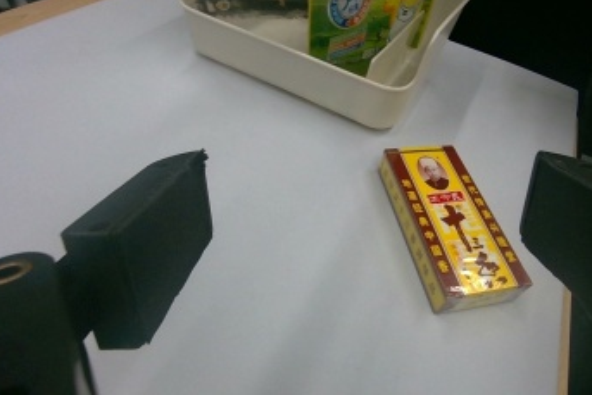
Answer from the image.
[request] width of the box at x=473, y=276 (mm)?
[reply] 62 mm
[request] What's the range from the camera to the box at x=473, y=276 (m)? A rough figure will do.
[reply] 0.22 m
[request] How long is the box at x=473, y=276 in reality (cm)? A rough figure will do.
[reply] 12 cm
